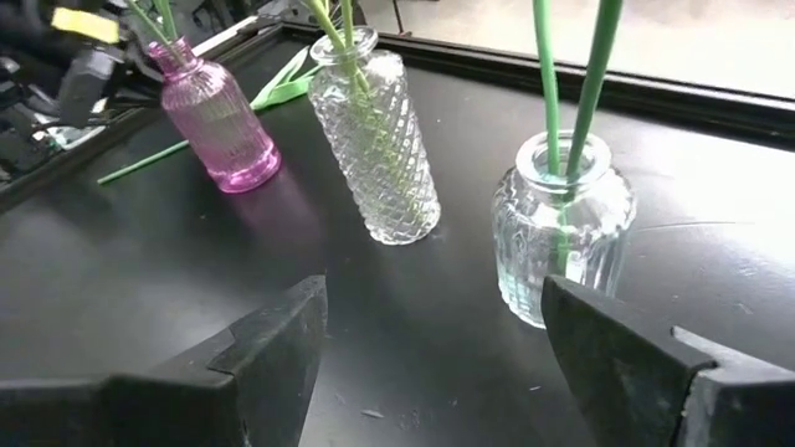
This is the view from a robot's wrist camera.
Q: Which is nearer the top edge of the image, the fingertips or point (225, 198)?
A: Point (225, 198)
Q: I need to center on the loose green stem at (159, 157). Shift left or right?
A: Left
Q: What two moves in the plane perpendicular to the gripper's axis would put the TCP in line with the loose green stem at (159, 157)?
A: Left 11.2 in and down 1.2 in
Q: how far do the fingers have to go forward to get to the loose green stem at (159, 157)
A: 13.6 in
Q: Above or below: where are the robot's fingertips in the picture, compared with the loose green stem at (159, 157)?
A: Below
